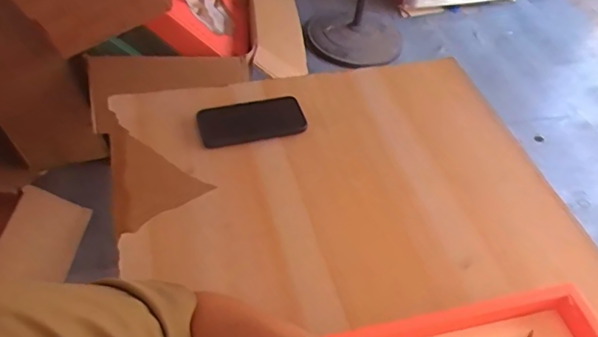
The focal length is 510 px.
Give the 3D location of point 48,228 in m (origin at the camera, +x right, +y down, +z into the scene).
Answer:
(-0.679, 0.163, 1.388)

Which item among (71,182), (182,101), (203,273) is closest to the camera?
(203,273)

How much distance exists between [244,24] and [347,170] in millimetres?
768

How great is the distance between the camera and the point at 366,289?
2.053ft

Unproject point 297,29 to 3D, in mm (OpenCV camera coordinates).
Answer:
(-4, -337, 1245)

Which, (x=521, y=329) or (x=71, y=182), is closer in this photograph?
(x=521, y=329)

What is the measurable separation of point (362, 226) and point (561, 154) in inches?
52.93

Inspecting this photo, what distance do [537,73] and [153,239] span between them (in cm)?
173.5

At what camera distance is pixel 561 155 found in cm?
173.4

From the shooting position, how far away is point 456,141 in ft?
2.58

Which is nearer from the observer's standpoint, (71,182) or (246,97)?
(246,97)

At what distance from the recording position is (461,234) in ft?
2.22

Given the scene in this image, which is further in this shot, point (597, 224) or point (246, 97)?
point (597, 224)

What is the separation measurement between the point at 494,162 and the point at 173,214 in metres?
0.47

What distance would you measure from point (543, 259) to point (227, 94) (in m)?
0.49

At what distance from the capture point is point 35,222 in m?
1.37

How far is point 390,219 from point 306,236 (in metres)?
0.12

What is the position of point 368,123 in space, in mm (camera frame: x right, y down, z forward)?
(107, -69, 789)

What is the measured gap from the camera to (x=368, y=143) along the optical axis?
30.18 inches

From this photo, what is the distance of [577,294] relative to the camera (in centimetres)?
56.4

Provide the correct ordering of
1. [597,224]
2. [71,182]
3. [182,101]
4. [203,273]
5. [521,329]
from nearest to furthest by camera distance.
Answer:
[521,329] < [203,273] < [182,101] < [71,182] < [597,224]

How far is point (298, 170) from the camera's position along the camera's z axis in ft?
2.35

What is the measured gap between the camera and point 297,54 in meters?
1.30
